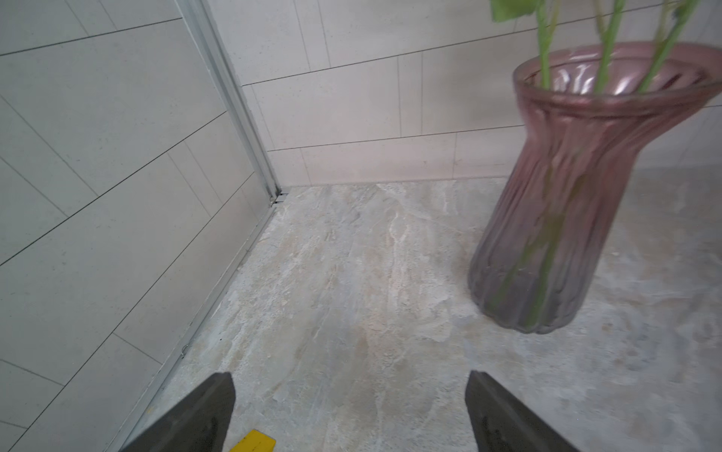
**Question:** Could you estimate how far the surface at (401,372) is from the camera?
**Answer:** It's about 26.0 cm away.

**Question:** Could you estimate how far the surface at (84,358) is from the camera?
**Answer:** It's about 28.1 cm away.

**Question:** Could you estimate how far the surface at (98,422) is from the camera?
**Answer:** It's about 29.2 cm away.

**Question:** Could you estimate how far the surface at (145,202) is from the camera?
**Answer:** It's about 34.1 cm away.

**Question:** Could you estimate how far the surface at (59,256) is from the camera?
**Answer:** It's about 26.3 cm away.

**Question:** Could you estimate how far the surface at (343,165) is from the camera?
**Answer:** It's about 53.4 cm away.

